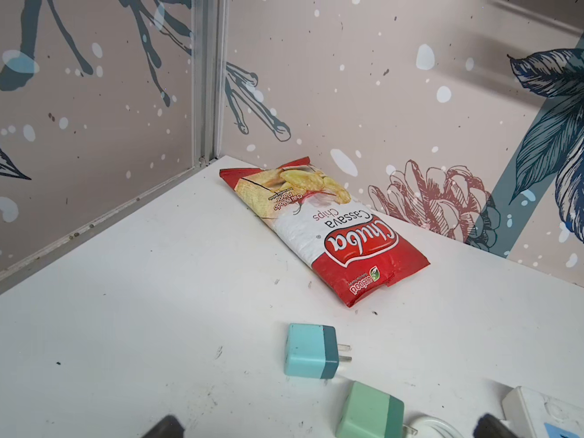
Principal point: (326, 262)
> Estimate the camera-relative 3D coordinates of the plug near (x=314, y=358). Units: cm. Axes: x right, y down, z forward.
(-1.0, 8.0, 25.5)
